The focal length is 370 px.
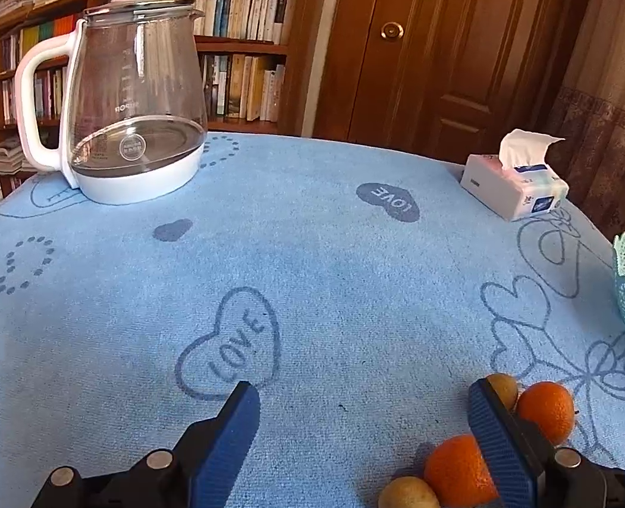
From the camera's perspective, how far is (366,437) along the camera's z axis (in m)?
0.165

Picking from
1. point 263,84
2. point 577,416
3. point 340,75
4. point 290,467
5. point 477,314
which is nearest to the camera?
point 290,467

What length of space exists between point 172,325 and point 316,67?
46.63 inches

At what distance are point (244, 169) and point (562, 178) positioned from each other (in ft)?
2.963

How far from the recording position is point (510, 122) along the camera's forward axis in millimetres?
1108

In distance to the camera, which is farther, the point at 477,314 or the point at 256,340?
the point at 477,314

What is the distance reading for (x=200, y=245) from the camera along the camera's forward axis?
26.6 centimetres

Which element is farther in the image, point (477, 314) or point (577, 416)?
point (477, 314)

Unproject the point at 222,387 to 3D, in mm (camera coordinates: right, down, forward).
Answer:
(-49, 68, 179)

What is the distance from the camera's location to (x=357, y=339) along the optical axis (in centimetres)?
21.6

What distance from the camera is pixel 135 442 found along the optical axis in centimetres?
14.5

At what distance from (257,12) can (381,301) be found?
3.504ft

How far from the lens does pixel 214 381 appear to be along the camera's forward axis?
181 millimetres

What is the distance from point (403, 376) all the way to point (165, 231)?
0.674ft

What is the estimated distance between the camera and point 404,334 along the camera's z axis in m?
0.224

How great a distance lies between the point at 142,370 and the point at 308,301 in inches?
4.43

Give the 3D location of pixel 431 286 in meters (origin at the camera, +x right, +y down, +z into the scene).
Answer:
(0.088, 0.024, 0.263)

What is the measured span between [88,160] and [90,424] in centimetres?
23.6

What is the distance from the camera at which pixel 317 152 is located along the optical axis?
0.437 metres

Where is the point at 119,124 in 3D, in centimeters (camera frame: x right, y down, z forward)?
(-17.3, -11.7, 27.8)

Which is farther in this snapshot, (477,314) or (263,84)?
(263,84)

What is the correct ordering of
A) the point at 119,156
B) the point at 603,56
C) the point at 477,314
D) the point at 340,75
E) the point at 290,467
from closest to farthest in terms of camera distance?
the point at 290,467 < the point at 477,314 < the point at 119,156 < the point at 603,56 < the point at 340,75

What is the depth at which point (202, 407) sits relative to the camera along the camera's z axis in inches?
6.58
